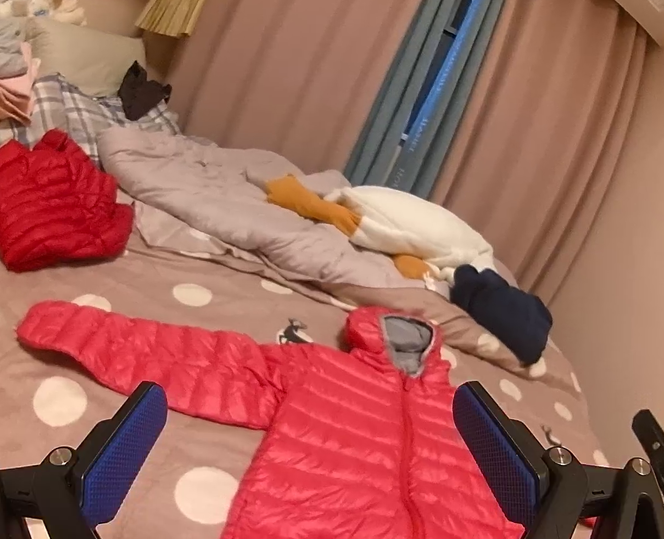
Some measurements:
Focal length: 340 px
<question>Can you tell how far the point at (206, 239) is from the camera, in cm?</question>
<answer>71.4 cm</answer>
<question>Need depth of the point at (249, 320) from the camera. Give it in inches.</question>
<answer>21.0 in</answer>
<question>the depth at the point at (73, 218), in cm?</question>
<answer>45.3 cm</answer>
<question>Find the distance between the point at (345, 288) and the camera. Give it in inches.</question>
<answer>27.2 in</answer>
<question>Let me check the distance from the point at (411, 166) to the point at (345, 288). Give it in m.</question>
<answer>0.892 m</answer>
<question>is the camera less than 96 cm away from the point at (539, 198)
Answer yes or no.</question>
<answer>No</answer>
